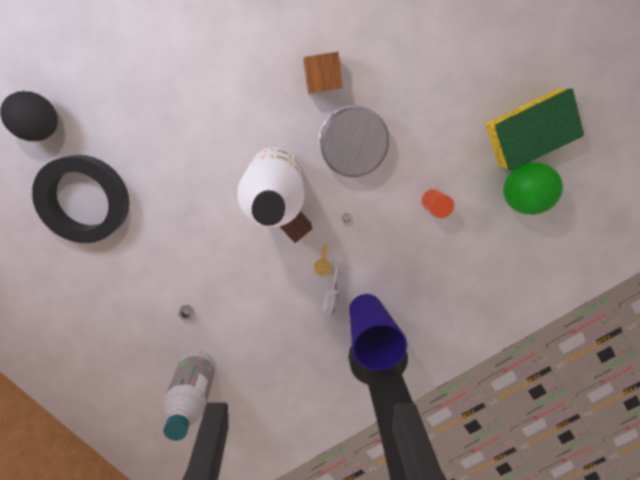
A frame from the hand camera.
- Do you think the cube near <297, 227> or the bottle near <271, 181> is closer to the camera?
- Going with the bottle.
- How far is the key near <323, 264> from me, looking through this camera, in centimeters?
- Roughly 58.1 cm from the viewpoint.
- Estimate depth: the cup near <376, 341>. Use centimeters.
- The depth is 57.6 cm.
- Depth estimate for the block near <322, 72>, please. Use centimeters.
- Roughly 46.5 cm from the viewpoint.
- How distant is the cup near <376, 341> from the can near <353, 141>, in centimeters?
- 27.6 cm
- Please tell me the depth of the can near <353, 141> as seen from the camera. Use centimeters.
- I'd estimate 49.7 cm.
- Checking: how far is the point at <207, 167> from my camera right now, in centimeters?
- 52.8 cm from the camera.
- Tell me how far into the scene the cylinder near <437, 202> sits, measured from the camera. Use centimeters.
- About 52.6 cm.
